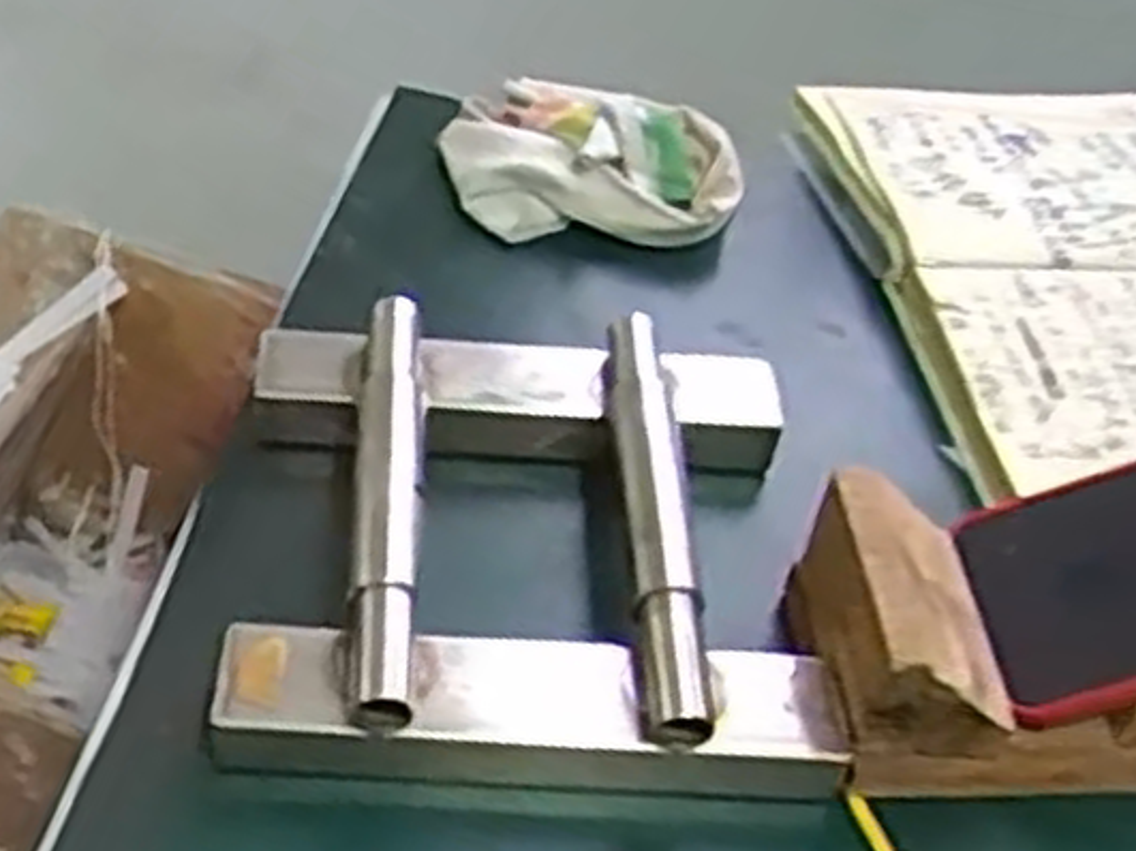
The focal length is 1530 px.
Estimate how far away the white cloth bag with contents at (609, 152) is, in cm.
71.1
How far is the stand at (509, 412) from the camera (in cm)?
53.5
